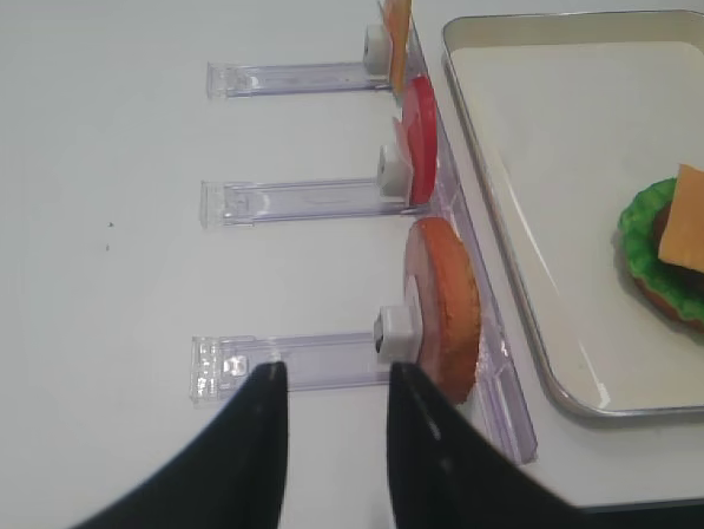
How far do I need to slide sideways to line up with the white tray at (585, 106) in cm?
right: 20.8

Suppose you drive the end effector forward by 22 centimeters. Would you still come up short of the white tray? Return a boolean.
True

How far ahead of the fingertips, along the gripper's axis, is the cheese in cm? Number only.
20.5

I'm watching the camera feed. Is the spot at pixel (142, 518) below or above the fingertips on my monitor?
Below

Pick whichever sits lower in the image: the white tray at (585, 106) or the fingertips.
The fingertips

